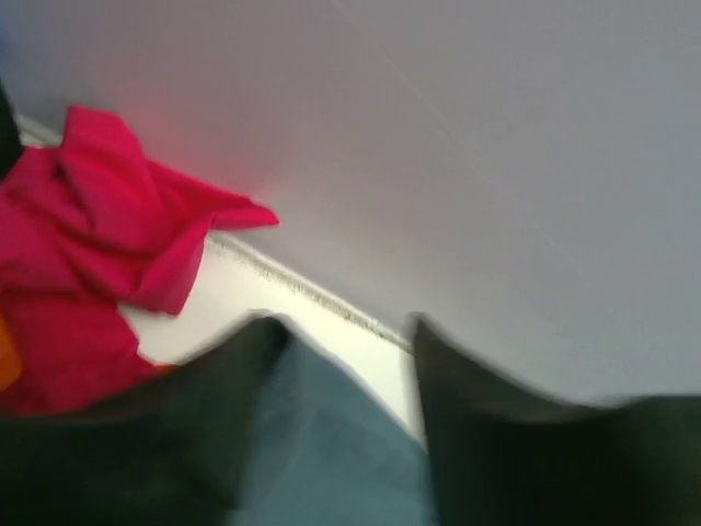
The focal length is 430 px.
What's the distance from my viewpoint to the magenta pink shirt at (x=99, y=241)? If it isn't there, say "unknown".
Answer: 25.8 cm
How far apart are the surface at (x=400, y=80) and the surface at (x=498, y=115) in real space, point to point?
Answer: 6.1 cm
How much farther away does the surface at (x=665, y=390) sit than the surface at (x=563, y=244)?
Answer: 22.7 cm
